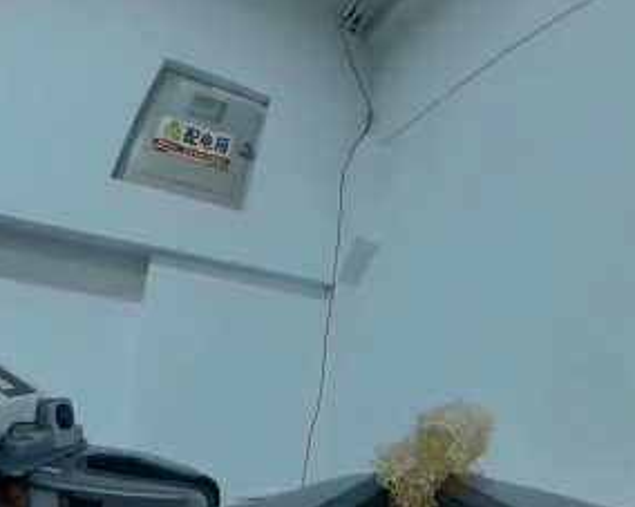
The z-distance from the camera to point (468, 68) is 110 cm.
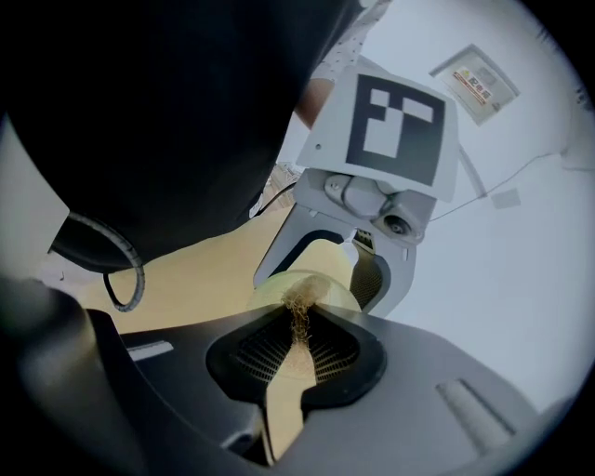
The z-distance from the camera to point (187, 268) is 20 cm.
